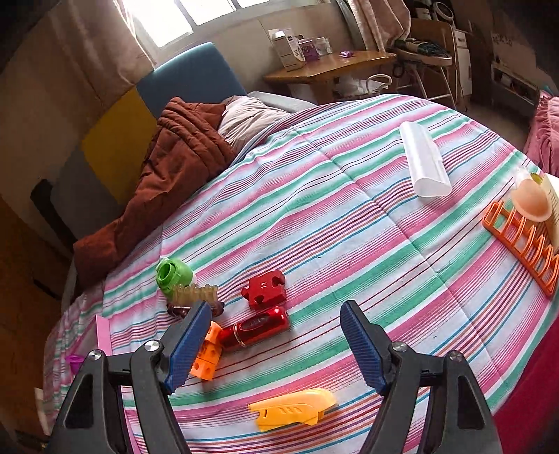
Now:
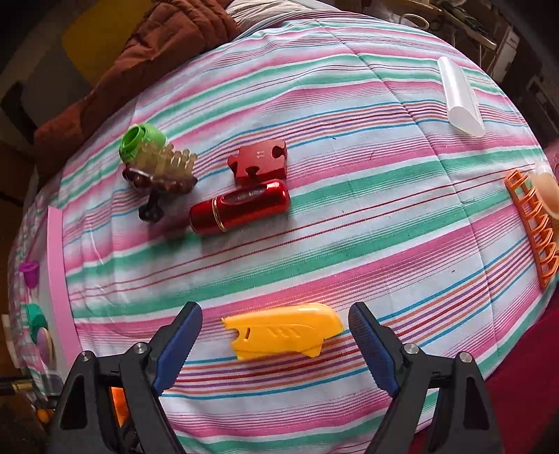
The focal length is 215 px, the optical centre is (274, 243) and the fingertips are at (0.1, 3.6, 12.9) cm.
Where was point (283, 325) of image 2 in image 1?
[289, 405]
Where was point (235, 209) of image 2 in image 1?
[250, 332]
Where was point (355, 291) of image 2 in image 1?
[346, 375]
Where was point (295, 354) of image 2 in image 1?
[302, 426]
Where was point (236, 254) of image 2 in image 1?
[255, 360]
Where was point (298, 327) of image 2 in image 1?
[299, 405]
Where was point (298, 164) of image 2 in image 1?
[294, 286]
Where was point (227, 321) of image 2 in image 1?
[251, 406]
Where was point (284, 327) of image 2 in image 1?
[290, 406]
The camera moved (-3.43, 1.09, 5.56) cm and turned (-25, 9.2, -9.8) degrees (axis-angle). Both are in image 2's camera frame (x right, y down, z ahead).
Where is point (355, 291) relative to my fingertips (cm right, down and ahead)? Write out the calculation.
Match in image 1: (346, 375)
Lens distortion: significant, but it mostly cancels in the depth
With the camera's turn undone = (346, 375) rotated by (25, -9.2, 9.8) degrees = (289, 271)
Shift in x = 289 - 355 = -66 px
Pixels from centre = 289 - 274 = 15 px
Depth = (focal length · move right - pixels from centre · move ahead) / shift = (215 · (-3.43) - 15 · 5.56) / (-66) = (-737.45 - 83.4) / (-66) = -820.85 / (-66) = 12.4 cm
Right of the camera ≈ 5.0 cm
Down from the camera ≈ 2.9 cm
Offset = (right, down, depth) - fingertips = (5.0, 2.9, 12.4) - (0.1, 3.6, 12.9) = (4.9, -0.7, -0.5) cm
If I closed now, would that point be between the fingertips? maybe
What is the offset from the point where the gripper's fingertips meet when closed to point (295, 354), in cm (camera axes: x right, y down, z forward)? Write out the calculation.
Match in image 1: (302, 426)
Lens distortion: too large to triangulate
Depth ≈ 13.0 cm
Right of the camera ≈ 1.4 cm
Down from the camera ≈ 7.5 cm
Offset = (right, down, depth) - fingertips = (1.4, 7.5, 13.0) - (0.1, 3.6, 12.9) = (1.3, 3.9, 0.1) cm
If I closed now, would that point be between the fingertips? no
